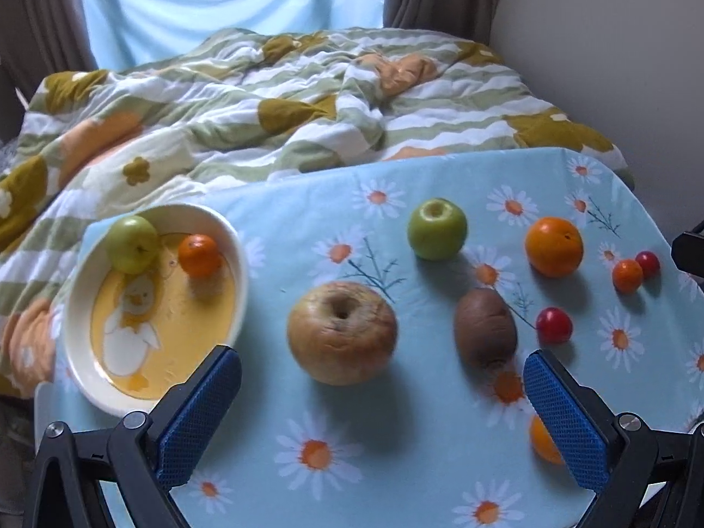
(1) If the large orange @ <554, 243> got shoved toward the green apple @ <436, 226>, would it move to the right from the camera's view?
Solution: no
(2) Reading the image from its top edge downward, does the brown fruit @ <484, 329> come after the large orange @ <554, 243>?
Solution: yes
(3) On a slide of this picture viewed from its reverse side, which way from the large orange @ <554, 243> is the green apple, left or right?
Solution: right
